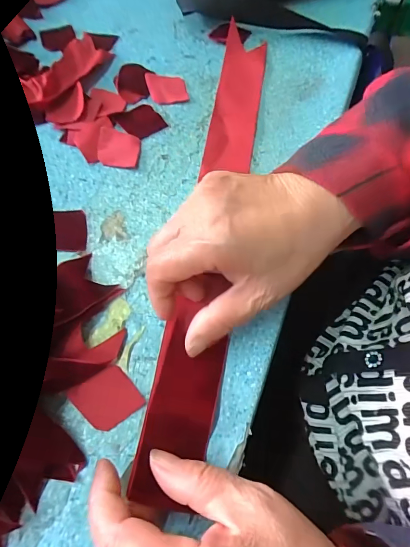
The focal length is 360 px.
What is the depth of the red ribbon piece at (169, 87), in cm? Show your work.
Endpoints: (147, 87), (188, 93)
Physical span ≈ 3.8 cm
Span in the image = √((188 - 147)² + (93 - 87)²) = 41 px
Depth = focal length × physical span / span in the image = 360 × 3.8 / 41 = 33.4 cm
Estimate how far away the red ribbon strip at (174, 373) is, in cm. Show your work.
Endpoints: (264, 43), (161, 510)
Physical span ≈ 36.5 cm
Span in the image = √((264 - 161)² + (510 - 43)²) = 478 px
Depth = focal length × physical span / span in the image = 360 × 36.5 / 478 = 27.5 cm
